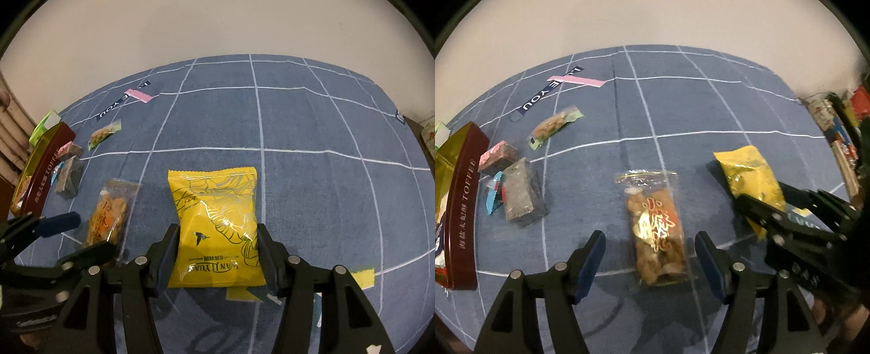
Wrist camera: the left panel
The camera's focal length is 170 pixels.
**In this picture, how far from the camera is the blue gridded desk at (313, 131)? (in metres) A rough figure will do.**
0.16 metres

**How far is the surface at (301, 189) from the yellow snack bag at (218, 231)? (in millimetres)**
84 millimetres

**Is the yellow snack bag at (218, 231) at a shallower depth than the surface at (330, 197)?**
Yes

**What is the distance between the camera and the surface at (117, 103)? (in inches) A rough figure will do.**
11 inches

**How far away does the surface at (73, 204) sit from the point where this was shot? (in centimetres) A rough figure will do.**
17 centimetres

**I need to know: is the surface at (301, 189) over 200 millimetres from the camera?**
No

